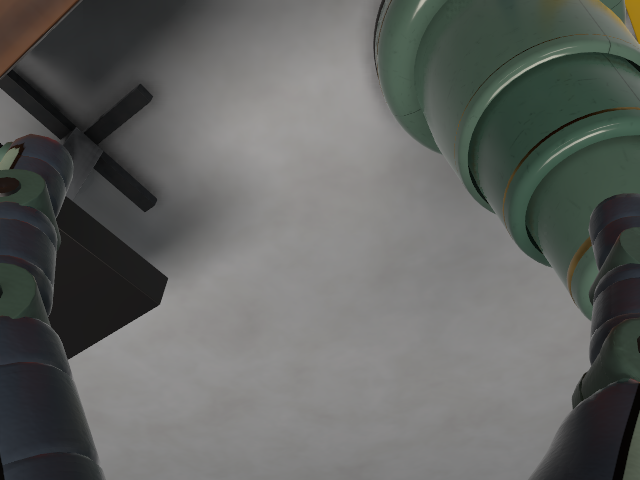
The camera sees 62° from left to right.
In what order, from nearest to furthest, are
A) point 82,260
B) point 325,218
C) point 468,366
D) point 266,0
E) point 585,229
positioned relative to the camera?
point 585,229 < point 82,260 < point 266,0 < point 325,218 < point 468,366

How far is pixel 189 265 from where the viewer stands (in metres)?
1.590

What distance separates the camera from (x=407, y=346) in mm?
1828

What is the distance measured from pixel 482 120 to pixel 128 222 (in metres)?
1.062

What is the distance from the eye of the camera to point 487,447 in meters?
2.238

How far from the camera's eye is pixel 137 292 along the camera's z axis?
922mm

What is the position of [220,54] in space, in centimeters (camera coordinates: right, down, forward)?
(-22.2, -41.5, 119.6)

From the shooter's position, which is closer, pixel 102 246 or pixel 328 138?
pixel 102 246

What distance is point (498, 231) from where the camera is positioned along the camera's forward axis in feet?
4.977

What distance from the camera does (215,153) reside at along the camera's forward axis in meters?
1.354

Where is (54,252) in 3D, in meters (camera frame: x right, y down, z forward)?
(-0.036, 0.002, 0.073)

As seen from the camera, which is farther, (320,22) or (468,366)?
(468,366)

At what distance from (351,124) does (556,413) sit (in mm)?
1496

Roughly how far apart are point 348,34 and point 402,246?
62.8 cm

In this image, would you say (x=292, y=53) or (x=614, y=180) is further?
(x=292, y=53)

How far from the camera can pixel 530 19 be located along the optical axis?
764 mm

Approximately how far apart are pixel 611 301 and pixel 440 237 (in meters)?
1.491

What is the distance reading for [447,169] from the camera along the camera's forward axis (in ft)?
4.552

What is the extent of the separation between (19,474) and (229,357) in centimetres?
187.9

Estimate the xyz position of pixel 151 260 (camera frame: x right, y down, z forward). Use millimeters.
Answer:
(-496, 60, 1577)

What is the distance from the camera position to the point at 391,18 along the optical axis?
101.3 centimetres

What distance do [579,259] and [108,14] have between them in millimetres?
1053

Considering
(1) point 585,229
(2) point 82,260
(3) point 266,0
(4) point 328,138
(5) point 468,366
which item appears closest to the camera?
(1) point 585,229
